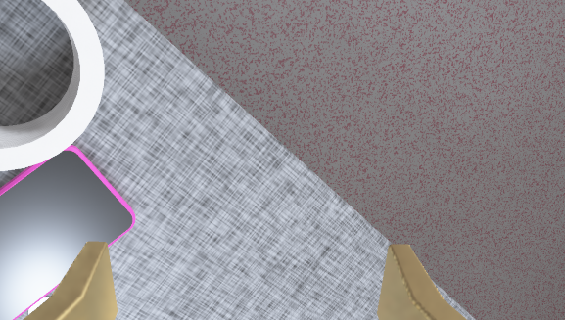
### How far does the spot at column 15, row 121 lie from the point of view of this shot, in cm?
26.8 centimetres

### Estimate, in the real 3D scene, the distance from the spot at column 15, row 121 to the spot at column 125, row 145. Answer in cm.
6.3 centimetres

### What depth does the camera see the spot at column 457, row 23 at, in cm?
128.2 centimetres

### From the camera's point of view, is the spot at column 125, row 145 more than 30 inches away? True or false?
false

